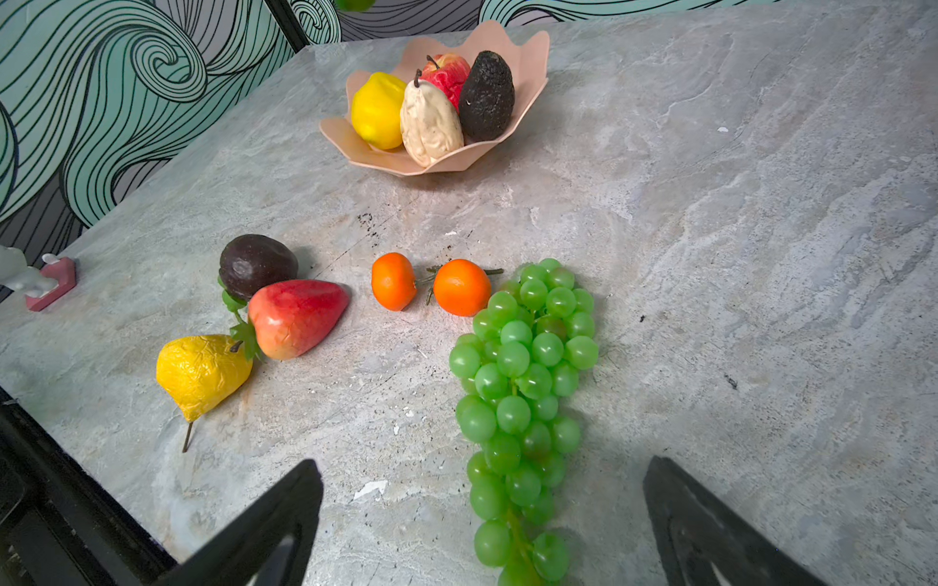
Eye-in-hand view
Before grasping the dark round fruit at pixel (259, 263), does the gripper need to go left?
Yes
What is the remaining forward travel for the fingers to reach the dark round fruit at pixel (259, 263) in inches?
7.8 inches
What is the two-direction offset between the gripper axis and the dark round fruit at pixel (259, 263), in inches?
7.3 inches left, 0.8 inches down
